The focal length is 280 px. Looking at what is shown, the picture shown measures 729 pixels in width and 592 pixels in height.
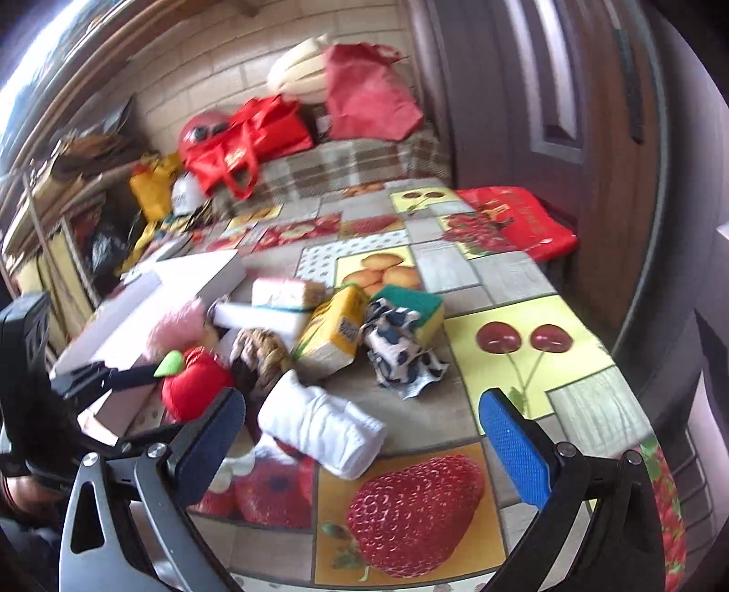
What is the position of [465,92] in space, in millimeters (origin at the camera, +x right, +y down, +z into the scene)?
(283, -583, 553)

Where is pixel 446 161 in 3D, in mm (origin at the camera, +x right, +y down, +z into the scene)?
(241, -414, 687)

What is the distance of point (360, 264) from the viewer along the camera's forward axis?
13.49 inches

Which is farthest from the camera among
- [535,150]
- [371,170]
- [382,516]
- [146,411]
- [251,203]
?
[251,203]

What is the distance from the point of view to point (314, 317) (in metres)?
0.234

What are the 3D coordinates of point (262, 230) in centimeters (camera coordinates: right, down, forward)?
(-19.7, -15.6, 52.3)

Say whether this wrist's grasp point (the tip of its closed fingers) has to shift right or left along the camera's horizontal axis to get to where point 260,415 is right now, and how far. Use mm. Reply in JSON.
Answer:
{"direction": "left", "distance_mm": 66}

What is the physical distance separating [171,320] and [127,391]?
0.332ft

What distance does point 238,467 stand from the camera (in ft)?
0.517

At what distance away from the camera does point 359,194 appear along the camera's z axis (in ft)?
1.909

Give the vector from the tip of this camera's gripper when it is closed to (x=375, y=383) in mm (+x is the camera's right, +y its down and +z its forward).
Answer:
(9, 18, 71)

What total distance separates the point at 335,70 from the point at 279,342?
746 mm

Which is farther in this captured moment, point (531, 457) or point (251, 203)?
point (251, 203)

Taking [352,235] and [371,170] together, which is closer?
[352,235]

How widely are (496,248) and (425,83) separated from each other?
0.713 metres

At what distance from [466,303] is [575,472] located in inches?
8.29

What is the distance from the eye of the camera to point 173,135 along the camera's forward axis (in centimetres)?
86.5

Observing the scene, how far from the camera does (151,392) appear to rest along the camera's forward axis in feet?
0.723

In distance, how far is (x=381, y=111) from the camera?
1.945ft

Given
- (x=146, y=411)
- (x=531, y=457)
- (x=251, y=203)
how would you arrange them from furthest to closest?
(x=251, y=203) → (x=146, y=411) → (x=531, y=457)

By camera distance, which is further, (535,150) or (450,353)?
(535,150)

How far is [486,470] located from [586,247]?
531 millimetres

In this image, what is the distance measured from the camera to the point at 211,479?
7.0cm

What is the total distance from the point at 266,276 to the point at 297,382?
0.233m

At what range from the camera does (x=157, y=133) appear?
0.839 m

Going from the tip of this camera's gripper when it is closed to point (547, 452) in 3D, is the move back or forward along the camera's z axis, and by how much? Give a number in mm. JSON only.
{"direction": "back", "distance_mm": 69}

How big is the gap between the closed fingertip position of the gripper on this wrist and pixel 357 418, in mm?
31
